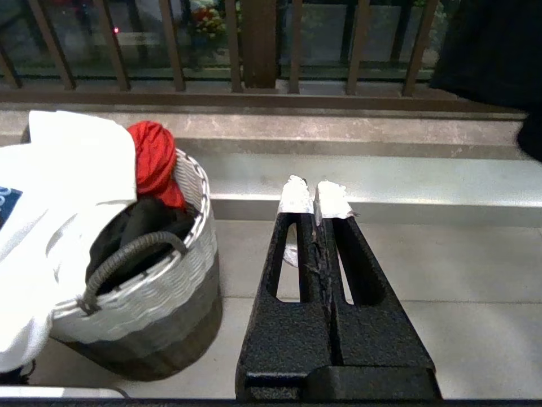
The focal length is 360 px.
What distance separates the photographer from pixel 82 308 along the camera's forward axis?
44.2 centimetres

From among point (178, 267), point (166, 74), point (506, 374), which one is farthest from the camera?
point (166, 74)

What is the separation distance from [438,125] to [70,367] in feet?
3.068

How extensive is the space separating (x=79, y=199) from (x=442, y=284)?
0.775m

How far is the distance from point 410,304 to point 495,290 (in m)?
0.211

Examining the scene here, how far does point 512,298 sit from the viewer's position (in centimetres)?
82.3

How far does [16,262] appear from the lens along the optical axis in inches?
18.83

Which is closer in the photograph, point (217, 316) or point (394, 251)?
point (217, 316)

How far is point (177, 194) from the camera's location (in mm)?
680

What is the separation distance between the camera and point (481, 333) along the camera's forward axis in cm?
76.4

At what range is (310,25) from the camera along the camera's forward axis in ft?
2.428

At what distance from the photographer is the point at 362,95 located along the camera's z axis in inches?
31.83

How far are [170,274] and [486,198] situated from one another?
805mm

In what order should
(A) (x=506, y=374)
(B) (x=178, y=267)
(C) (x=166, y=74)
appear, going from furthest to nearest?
(C) (x=166, y=74)
(A) (x=506, y=374)
(B) (x=178, y=267)

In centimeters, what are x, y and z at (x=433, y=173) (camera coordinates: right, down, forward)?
(39.1, -7.2, 87.3)

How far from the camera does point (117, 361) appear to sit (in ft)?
2.023

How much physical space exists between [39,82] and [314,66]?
63.7 centimetres

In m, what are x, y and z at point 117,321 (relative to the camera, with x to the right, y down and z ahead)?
(-0.204, 0.156, 0.493)

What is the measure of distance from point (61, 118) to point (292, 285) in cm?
58.2

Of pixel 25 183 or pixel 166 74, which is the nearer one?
pixel 25 183

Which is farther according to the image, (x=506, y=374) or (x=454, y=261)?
(x=454, y=261)

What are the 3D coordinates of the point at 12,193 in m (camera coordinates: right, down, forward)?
(-0.370, -0.014, 0.534)

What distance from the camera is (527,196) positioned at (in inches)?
35.60
